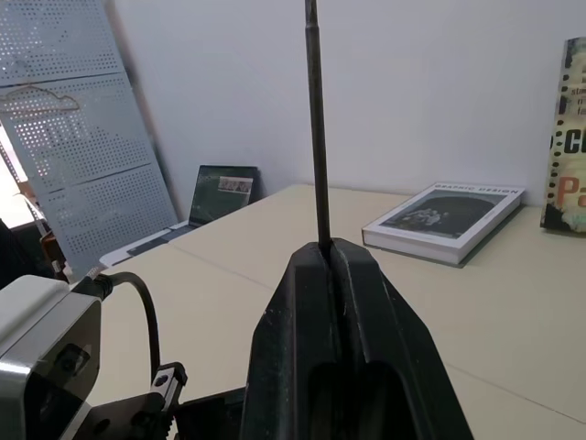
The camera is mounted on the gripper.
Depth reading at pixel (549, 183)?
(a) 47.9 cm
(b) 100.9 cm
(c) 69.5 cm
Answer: (a) 47.9 cm
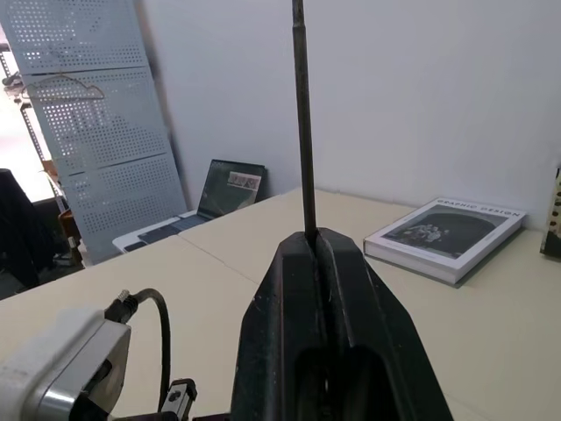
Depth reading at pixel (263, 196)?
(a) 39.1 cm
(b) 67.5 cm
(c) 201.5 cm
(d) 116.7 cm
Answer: (d) 116.7 cm
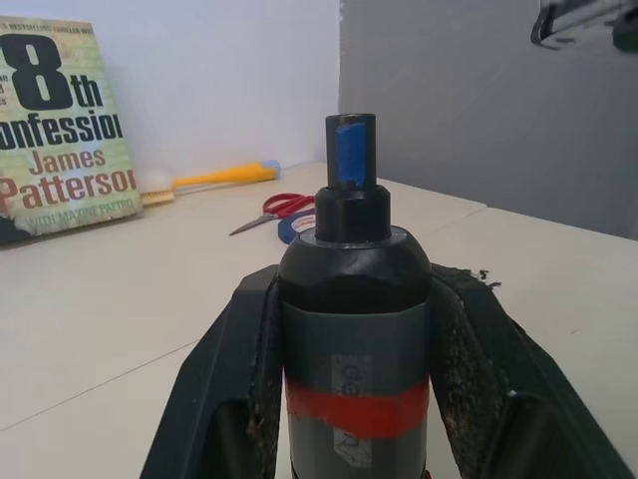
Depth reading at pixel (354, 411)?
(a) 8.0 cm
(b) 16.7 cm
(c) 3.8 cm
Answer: (a) 8.0 cm
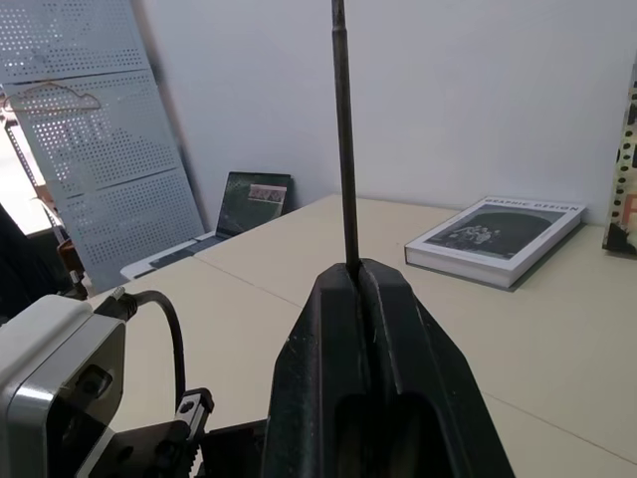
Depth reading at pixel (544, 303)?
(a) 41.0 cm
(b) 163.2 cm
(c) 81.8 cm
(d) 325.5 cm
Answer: (a) 41.0 cm
